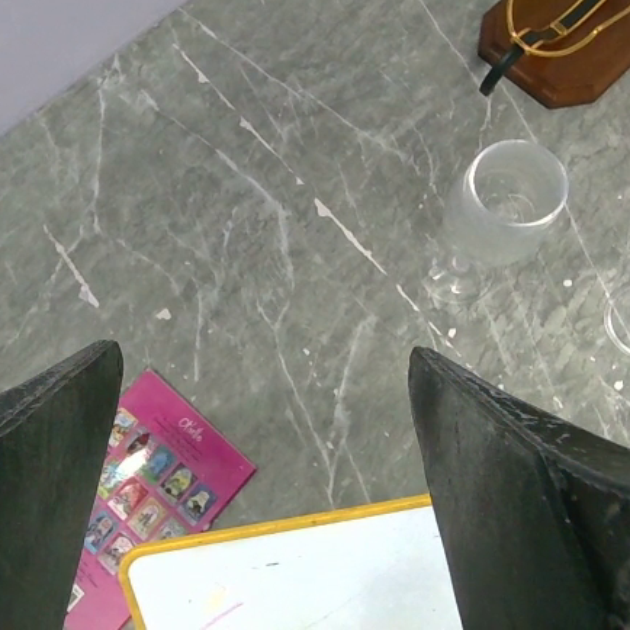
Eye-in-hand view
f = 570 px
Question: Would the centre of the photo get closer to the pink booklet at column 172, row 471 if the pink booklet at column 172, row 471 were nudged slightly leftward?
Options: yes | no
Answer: no

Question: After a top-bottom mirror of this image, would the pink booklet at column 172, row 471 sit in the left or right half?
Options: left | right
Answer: left

